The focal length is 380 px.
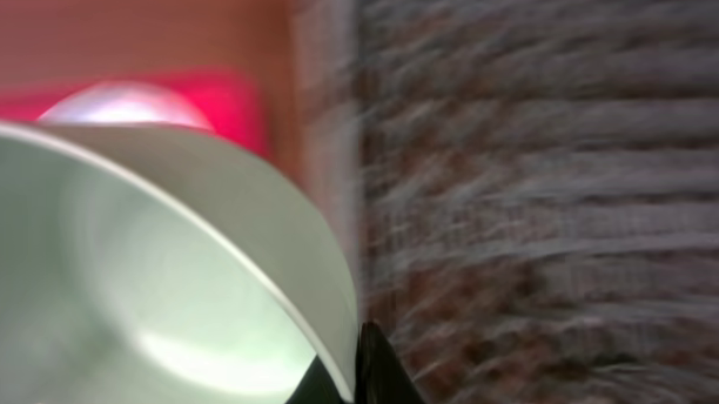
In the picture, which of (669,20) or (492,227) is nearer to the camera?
(492,227)

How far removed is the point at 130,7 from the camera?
0.38 m

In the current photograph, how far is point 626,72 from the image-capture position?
1.278 feet

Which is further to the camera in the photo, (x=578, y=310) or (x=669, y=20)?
(x=669, y=20)

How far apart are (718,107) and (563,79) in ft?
0.52

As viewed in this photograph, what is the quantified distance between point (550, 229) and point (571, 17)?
0.23m

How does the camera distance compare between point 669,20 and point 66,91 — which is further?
point 669,20

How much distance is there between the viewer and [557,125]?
1.229ft

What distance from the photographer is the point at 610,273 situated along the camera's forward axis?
0.34 meters

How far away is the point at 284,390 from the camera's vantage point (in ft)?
0.38

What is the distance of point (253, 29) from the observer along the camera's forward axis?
1.270 feet

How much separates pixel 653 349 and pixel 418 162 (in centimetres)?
26.5

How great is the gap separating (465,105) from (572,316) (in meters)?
0.22

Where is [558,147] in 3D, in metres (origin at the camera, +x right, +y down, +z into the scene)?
(0.193, -0.053, 0.370)

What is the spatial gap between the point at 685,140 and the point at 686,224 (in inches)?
3.36

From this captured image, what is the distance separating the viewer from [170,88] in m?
0.36

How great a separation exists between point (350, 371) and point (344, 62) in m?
0.35

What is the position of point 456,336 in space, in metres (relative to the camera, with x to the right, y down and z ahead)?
(0.085, 0.118, 0.335)

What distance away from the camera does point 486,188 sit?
35.8 cm

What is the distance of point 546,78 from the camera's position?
1.260 ft

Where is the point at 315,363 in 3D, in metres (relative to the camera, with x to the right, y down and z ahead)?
(-0.008, 0.029, 0.069)
